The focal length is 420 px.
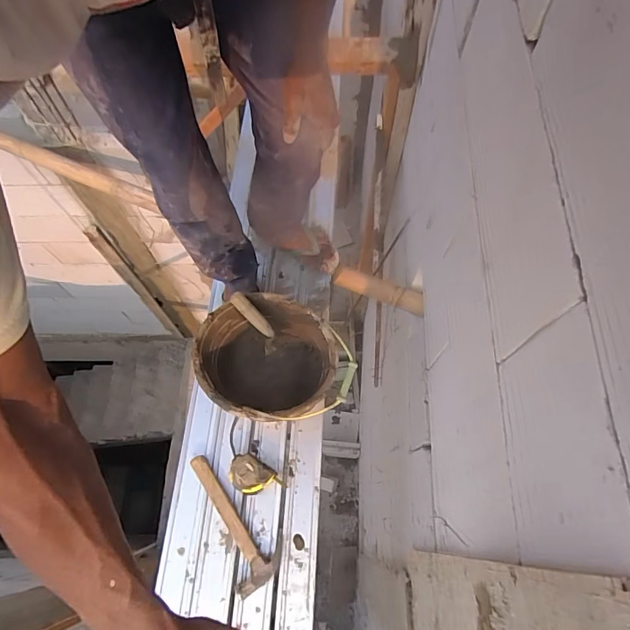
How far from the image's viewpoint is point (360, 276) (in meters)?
1.220

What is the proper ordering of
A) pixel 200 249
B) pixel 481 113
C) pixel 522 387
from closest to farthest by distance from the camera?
pixel 522 387, pixel 481 113, pixel 200 249

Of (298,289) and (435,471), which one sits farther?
(298,289)

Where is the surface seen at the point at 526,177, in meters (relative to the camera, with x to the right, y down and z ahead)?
(0.256, -0.167, 0.508)

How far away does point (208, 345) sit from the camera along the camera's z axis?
920 mm

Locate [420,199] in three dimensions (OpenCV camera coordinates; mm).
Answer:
(291, -317, 1157)

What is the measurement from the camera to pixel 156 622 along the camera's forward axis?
13.94 inches

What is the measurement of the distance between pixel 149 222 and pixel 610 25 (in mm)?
1748

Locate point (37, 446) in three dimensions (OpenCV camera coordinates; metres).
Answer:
(-0.200, 0.095, 0.303)

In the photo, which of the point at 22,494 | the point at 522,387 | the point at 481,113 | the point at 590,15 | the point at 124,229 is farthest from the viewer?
the point at 124,229

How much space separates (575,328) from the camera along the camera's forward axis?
0.391 m

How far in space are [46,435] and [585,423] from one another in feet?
1.442

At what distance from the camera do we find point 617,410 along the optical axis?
328mm

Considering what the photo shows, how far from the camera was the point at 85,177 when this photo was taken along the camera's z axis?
131.9cm

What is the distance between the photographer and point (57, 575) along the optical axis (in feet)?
1.052

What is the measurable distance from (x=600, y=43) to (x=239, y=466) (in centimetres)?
90.2

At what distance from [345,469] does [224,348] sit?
2082mm

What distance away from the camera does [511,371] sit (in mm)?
520

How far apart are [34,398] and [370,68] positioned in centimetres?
132.3

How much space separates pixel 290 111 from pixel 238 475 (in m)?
0.732

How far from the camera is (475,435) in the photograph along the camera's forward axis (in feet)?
2.069

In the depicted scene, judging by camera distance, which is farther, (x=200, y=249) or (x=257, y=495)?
(x=257, y=495)

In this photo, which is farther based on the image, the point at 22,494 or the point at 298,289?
the point at 298,289
